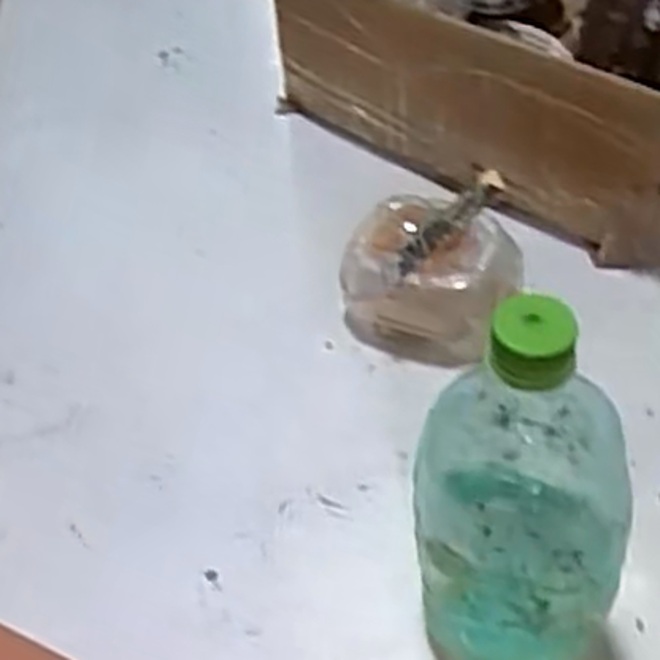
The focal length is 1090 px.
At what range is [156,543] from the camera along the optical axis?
568 millimetres

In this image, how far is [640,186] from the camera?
2.075ft

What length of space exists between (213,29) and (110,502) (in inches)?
18.67

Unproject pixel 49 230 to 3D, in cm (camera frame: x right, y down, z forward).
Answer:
(-19.6, -6.9, 76.3)

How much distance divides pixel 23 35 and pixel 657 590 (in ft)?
2.349

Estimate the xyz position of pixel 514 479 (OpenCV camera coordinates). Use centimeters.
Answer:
(8.2, 6.7, 48.7)

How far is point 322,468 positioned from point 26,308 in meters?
0.237

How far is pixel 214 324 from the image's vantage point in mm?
683

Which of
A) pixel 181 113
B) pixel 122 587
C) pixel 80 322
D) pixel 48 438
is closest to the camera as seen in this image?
pixel 122 587

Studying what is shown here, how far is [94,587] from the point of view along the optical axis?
557 mm

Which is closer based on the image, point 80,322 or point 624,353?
point 624,353

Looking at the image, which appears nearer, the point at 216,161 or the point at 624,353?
the point at 624,353

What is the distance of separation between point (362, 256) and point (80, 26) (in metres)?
0.469

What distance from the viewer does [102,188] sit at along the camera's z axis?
79.8 centimetres

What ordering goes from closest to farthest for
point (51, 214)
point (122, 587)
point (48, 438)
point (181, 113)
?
point (122, 587) < point (48, 438) < point (51, 214) < point (181, 113)

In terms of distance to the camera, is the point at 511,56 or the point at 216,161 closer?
the point at 511,56

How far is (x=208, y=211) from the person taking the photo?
0.785 metres

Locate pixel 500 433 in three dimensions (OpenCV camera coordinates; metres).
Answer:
(0.075, 0.045, 0.477)

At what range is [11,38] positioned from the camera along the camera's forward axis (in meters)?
0.961

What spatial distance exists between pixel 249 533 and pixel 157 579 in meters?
0.052

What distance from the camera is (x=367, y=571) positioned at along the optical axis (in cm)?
54.9

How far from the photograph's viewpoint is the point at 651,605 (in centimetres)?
53.4

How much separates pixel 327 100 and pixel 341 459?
301mm
